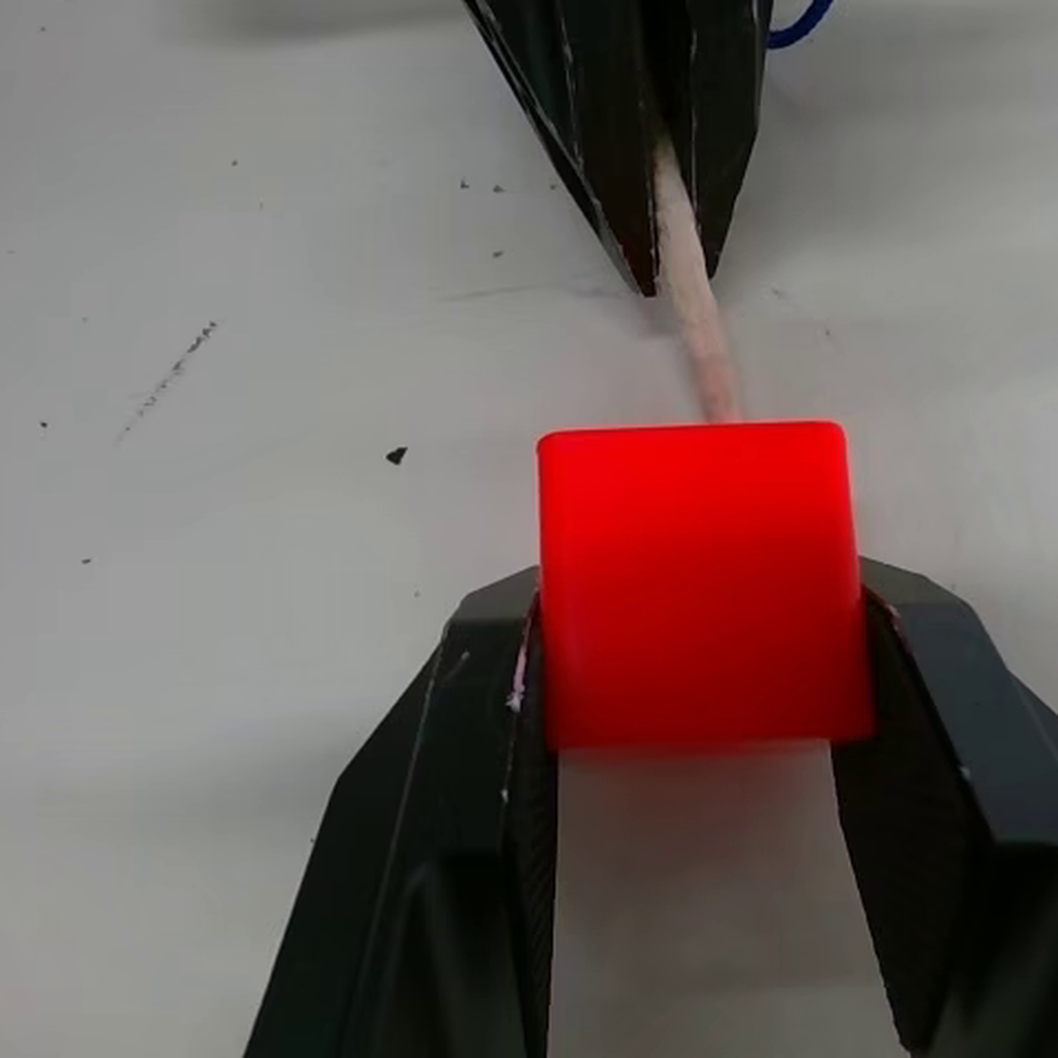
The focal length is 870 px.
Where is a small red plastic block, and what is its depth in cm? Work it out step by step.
Pixel: (702, 578)
Endpoints: (694, 427), (711, 746)
Apparent size = sqrt((711 - 694)**2 + (746 - 427)**2) = 319 px
Actual size ~ 2.9 cm
Distance from the camera = focal length * actual size / apparent size = 870 * 2.9 / 319 = 7.9 cm
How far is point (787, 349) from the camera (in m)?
0.112
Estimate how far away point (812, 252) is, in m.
0.117
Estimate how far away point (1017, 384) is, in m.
0.110
